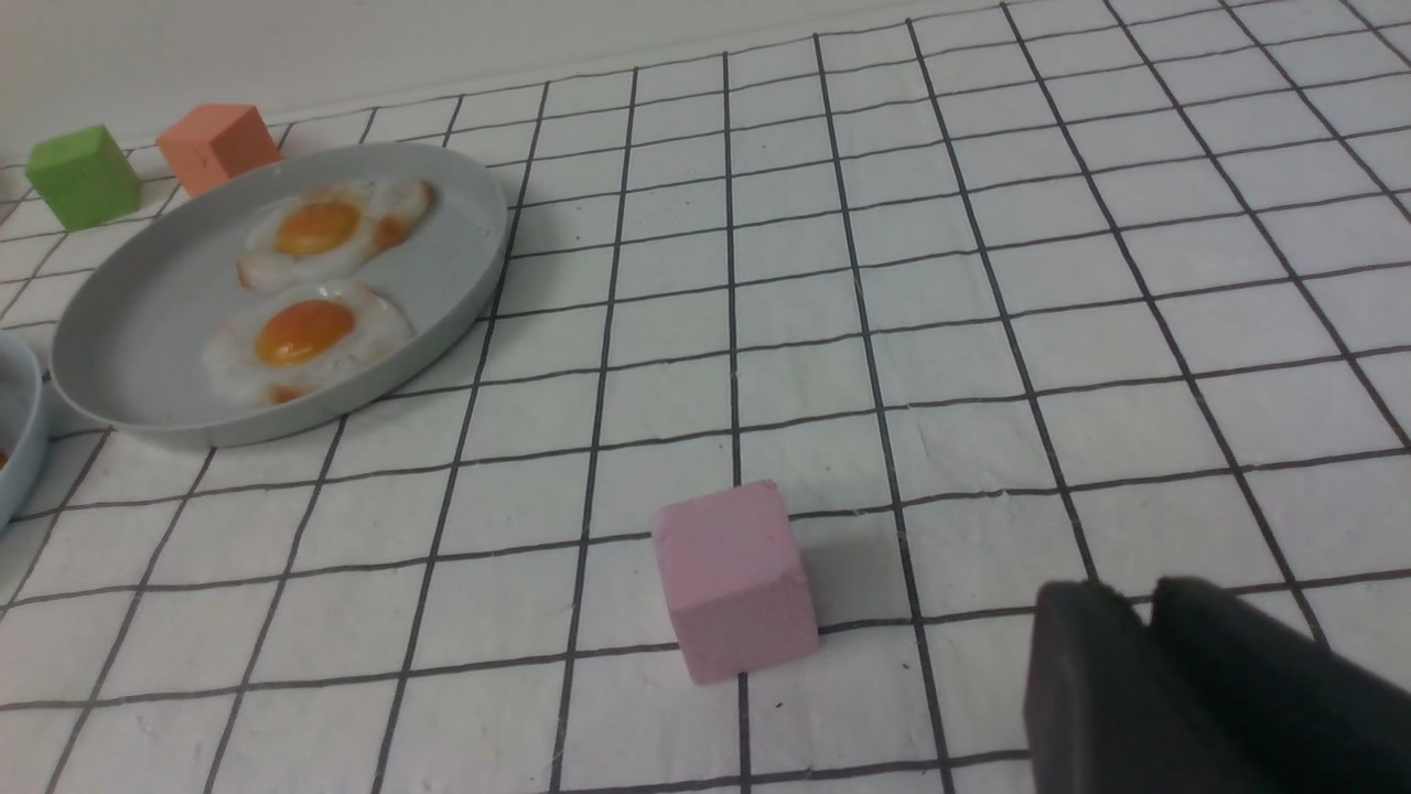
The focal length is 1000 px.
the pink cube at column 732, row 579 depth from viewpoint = 24.3 cm
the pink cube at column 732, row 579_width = 3.4 cm
